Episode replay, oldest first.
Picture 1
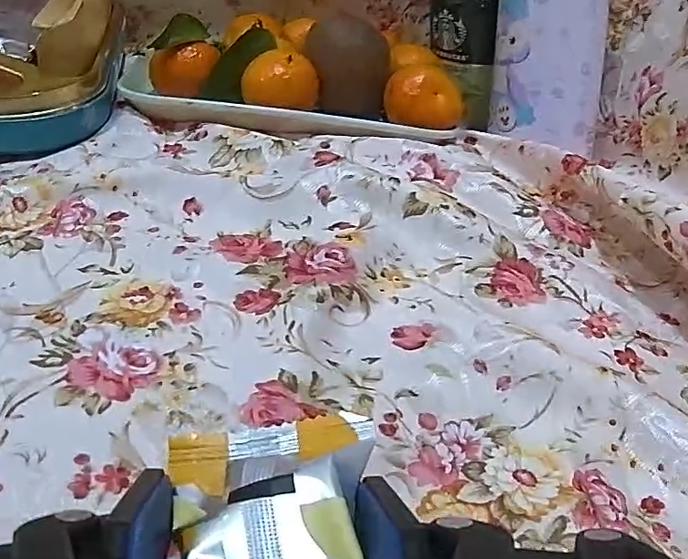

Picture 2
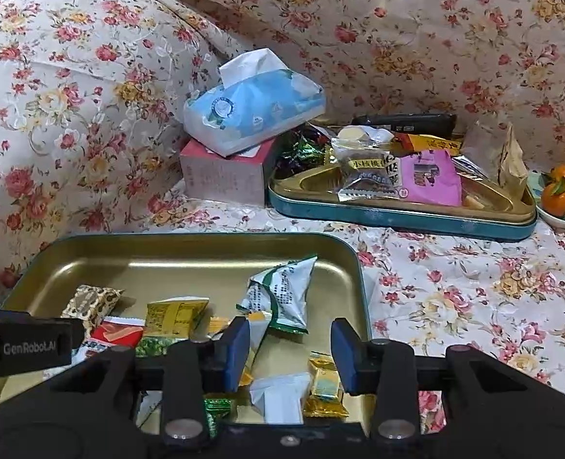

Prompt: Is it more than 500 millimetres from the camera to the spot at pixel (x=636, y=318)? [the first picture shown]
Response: No

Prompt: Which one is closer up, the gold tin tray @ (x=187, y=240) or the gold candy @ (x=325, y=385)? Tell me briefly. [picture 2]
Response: The gold candy is nearer the lens.

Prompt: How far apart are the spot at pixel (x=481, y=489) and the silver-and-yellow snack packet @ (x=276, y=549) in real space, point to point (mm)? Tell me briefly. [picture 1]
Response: About 76 millimetres.

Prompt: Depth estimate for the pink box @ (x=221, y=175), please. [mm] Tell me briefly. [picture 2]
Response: It's about 390 millimetres away.

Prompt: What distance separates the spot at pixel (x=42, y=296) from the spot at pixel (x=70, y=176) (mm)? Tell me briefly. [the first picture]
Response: Somewhere around 90 millimetres.

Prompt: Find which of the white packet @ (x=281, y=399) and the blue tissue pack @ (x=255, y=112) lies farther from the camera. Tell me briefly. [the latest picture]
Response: The blue tissue pack is the farther one.

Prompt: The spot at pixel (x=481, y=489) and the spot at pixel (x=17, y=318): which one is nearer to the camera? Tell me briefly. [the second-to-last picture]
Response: The spot at pixel (x=481, y=489) is nearer.

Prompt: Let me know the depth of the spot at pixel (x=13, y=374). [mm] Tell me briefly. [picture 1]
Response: It's 187 millimetres away.

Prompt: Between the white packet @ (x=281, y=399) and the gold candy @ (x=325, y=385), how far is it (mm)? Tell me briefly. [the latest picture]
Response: Around 31 millimetres, point to point.

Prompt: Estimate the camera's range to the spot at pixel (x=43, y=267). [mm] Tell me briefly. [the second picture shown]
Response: Approximately 308 millimetres.

